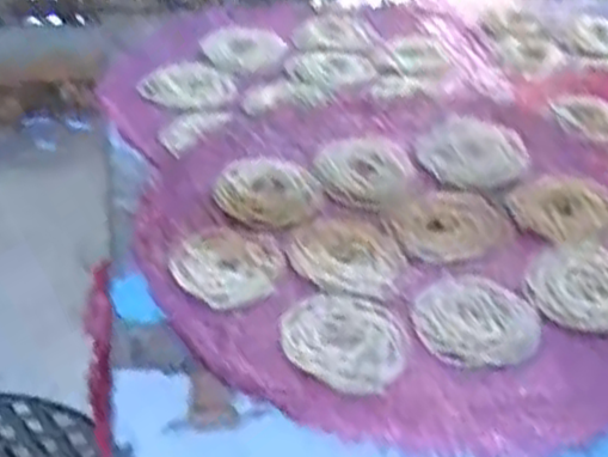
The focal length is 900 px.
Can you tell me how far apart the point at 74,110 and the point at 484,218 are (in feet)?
2.071

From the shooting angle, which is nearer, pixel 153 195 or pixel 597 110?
pixel 153 195

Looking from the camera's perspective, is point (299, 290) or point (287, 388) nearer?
point (287, 388)

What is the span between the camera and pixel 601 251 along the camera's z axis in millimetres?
582

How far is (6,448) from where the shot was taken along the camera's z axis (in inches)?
52.05

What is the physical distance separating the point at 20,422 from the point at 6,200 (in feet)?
1.161

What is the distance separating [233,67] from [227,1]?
15.08 inches

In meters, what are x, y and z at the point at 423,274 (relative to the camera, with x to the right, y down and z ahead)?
(0.075, 0.029, 0.567)

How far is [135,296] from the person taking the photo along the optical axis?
54.2cm

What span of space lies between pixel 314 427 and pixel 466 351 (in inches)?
4.07

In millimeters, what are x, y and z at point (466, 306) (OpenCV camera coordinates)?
(97, 47, 544)

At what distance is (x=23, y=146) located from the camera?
1074 mm

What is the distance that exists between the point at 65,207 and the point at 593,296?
83.4 centimetres

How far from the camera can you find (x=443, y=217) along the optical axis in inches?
24.18

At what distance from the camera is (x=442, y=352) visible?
1.694ft

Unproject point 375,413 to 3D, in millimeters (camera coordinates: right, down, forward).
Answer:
(39, 100, 487)

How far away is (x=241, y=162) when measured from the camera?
654mm

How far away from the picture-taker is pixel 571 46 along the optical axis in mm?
830

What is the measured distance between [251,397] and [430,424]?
0.097m

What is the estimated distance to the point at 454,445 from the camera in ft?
1.537

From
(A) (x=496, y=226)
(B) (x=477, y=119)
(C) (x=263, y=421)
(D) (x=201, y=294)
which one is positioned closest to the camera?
(C) (x=263, y=421)

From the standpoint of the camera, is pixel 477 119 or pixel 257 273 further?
pixel 477 119

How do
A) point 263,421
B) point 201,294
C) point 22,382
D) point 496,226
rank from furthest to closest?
point 22,382
point 496,226
point 201,294
point 263,421
